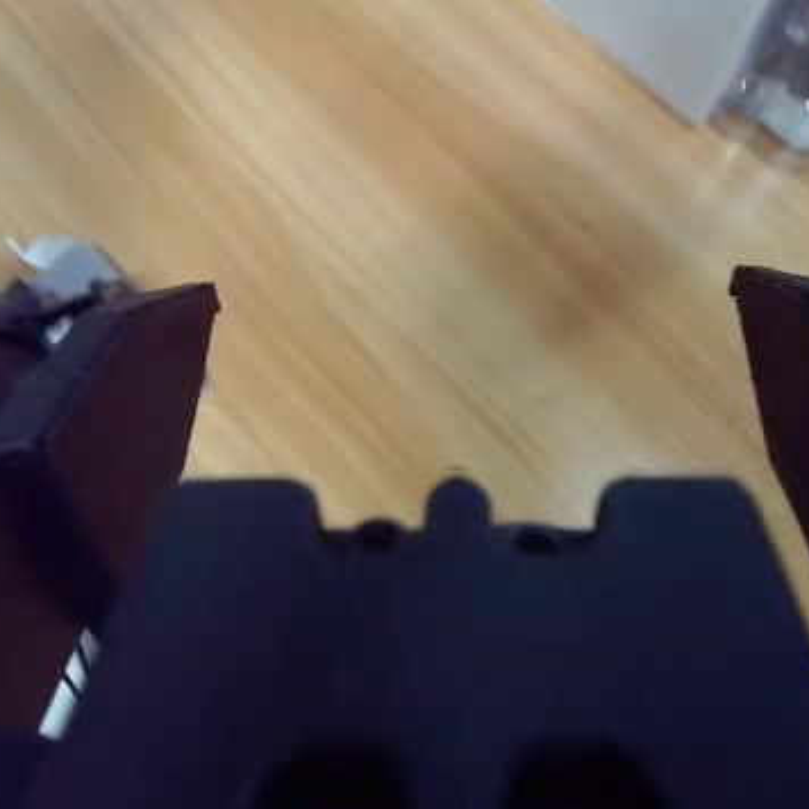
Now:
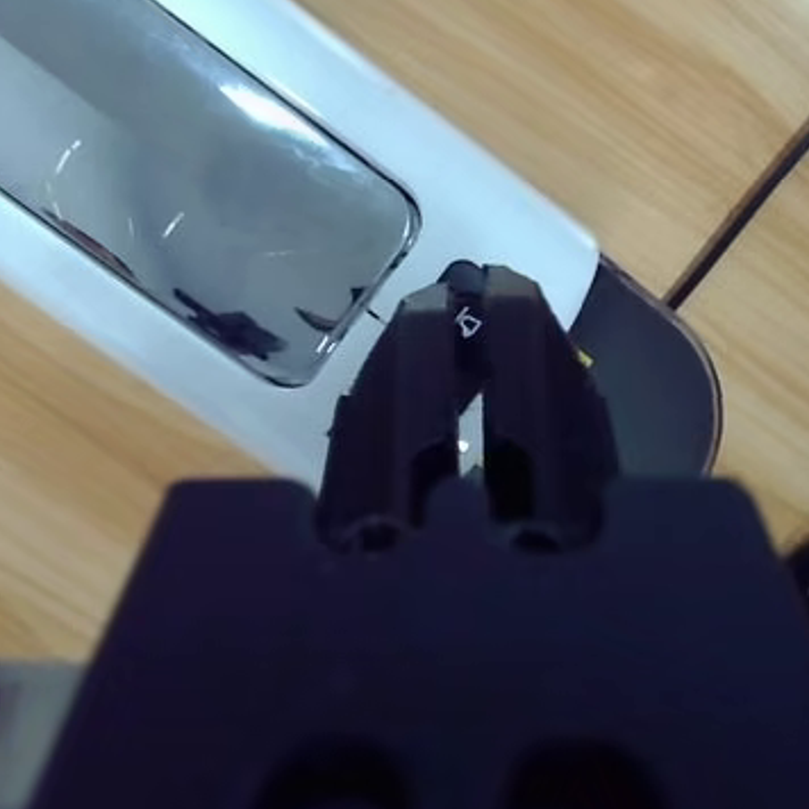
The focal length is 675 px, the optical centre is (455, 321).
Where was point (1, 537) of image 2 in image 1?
[304, 186]
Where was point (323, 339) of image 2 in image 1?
out of view
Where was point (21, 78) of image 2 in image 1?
out of view
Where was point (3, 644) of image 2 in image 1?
[280, 288]
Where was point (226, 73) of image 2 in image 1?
out of view
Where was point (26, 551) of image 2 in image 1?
[323, 202]
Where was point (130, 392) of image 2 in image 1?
[449, 71]
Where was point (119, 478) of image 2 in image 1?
[423, 147]
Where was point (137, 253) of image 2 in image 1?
out of view
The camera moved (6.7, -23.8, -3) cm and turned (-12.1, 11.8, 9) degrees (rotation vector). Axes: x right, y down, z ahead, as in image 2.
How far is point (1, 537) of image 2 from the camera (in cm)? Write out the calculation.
Same point in image 1: (304, 186)
Lens distortion: small
With the camera's turn undone = (304, 186) rotated by (12.1, -11.8, -9) degrees = (97, 53)
Disparity in y = 53 − 537 = -484 px
Pixels from centre = 53 − 321 = -268 px
Depth = (focal length × move down − pixels from centre × move ahead) / disparity = (675 × (-23.8) − (-268) × (-3)) / (-484) = (-16065 − 804) / (-484) = -16869 / (-484) = 34.9 cm
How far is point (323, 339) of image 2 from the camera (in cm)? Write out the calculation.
Same point in image 1: out of view, so can't triangulate
Estimated depth ≈ 14.0 cm
